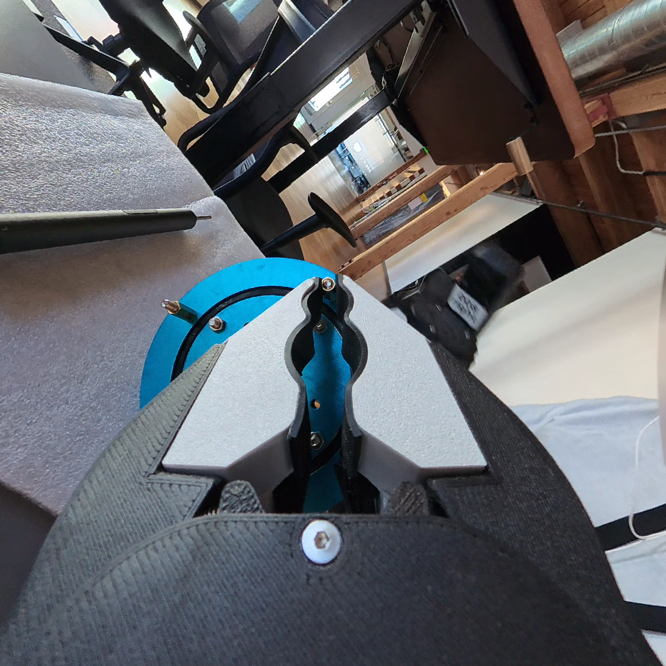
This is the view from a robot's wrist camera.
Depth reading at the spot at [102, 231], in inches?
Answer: approx. 7.1 inches
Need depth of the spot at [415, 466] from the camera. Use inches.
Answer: approx. 2.6 inches
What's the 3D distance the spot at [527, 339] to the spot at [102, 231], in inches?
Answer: approx. 156.1 inches
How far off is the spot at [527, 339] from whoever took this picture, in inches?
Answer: approx. 137.7 inches
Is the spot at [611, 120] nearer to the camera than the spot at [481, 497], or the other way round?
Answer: the spot at [481, 497]
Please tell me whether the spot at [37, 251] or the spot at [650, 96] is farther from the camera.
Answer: the spot at [650, 96]
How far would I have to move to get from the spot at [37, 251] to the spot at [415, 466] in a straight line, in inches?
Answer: approx. 7.6 inches
